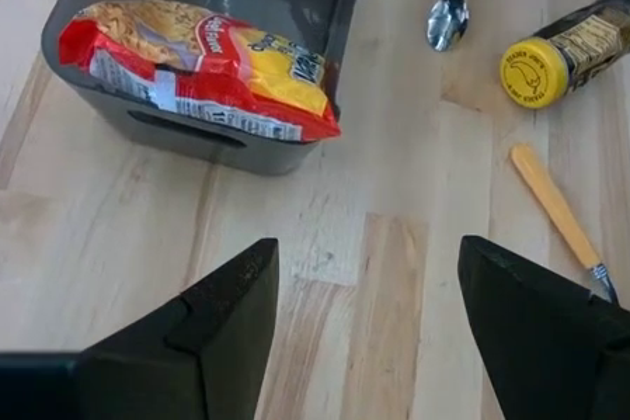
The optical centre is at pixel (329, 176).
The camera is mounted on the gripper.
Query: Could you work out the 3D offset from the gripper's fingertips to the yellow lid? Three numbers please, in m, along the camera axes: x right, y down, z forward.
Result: 0.129, -0.096, 0.201
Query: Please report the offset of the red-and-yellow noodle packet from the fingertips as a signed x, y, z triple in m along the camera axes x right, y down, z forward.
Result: -0.069, -0.066, 0.070
